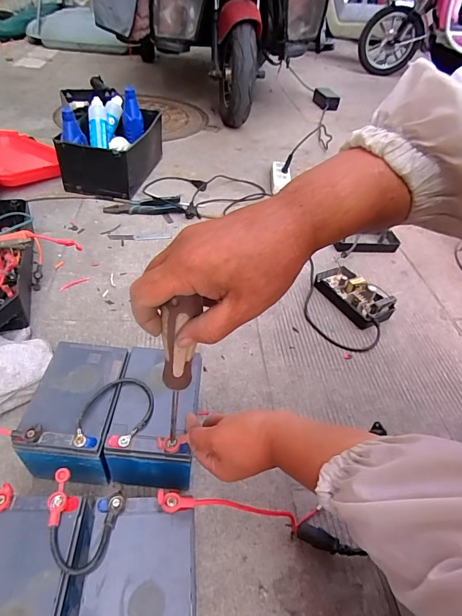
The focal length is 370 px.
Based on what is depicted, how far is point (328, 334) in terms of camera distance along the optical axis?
2.282 ft

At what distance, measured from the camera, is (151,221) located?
0.911 metres

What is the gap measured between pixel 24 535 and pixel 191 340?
0.258 m

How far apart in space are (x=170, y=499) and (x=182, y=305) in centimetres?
21.8

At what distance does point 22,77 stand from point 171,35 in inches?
41.17

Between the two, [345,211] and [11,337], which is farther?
[11,337]

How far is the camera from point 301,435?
12.54 inches

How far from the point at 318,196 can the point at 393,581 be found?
9.49 inches

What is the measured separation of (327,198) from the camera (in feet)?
0.792

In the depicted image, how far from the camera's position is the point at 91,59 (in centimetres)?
213.2

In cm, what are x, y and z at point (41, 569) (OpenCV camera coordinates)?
(-17.0, 23.4, 31.0)

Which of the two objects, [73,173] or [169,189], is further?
[169,189]

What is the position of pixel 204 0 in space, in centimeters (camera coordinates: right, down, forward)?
(-9.0, -97.2, 120.0)

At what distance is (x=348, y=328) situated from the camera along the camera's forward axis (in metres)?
0.711

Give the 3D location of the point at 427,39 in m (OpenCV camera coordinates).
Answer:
(1.062, -1.464, 2.148)

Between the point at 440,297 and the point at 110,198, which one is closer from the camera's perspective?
the point at 440,297

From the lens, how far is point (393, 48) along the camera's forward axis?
2.149m

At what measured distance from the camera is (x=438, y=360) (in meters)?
0.681

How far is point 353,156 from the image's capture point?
0.831ft

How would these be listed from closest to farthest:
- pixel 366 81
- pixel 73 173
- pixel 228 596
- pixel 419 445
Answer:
pixel 419 445
pixel 228 596
pixel 73 173
pixel 366 81

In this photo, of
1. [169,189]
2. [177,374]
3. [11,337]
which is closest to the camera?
[177,374]

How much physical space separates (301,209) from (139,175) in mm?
982

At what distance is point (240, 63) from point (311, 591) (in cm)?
133.9
